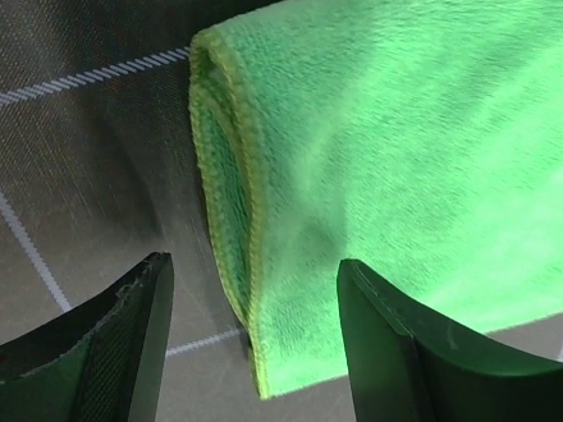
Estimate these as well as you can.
Input: How far do the fingertips need to slide left or right to match up with the green towel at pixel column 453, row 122? (Unit: inches) No need to be exact.
Output: 2 inches to the right
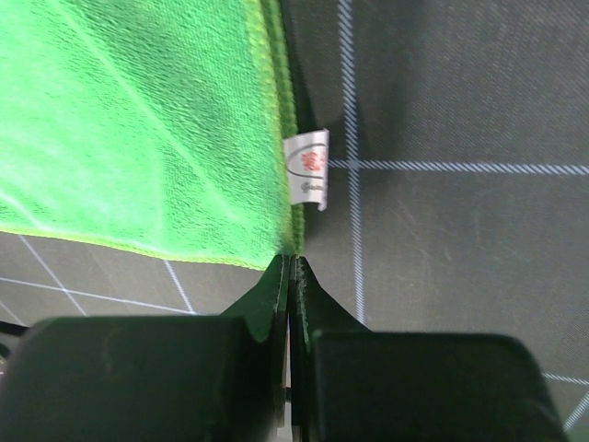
Input: How far do the fingertips need to slide left or right to match up with the green towel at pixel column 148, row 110? (Unit: inches) No need to be exact.
Output: 2 inches to the left
